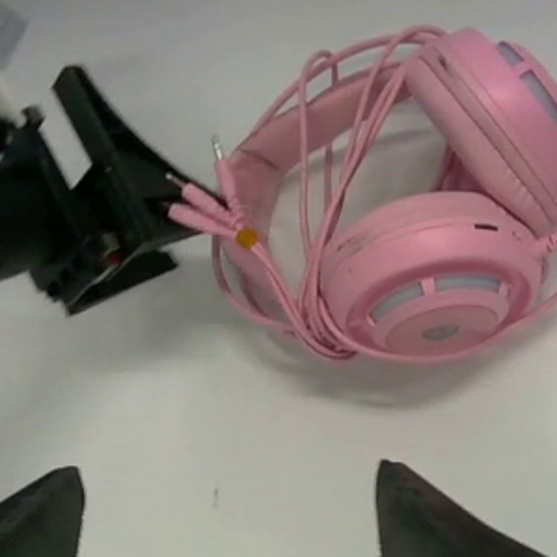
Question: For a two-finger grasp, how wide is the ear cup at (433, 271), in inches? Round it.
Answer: 4

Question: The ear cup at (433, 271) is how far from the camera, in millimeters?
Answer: 317

